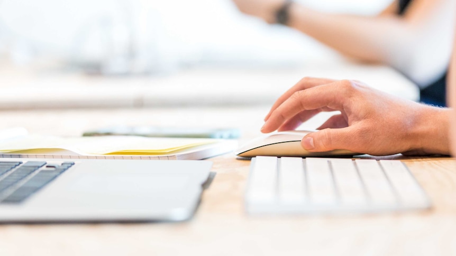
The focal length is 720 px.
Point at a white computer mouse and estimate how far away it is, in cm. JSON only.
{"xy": [284, 146], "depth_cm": 61.9}
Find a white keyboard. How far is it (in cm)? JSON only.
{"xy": [331, 186], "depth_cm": 51.3}
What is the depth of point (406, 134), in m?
0.615
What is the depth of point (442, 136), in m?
0.624
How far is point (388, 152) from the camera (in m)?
0.621
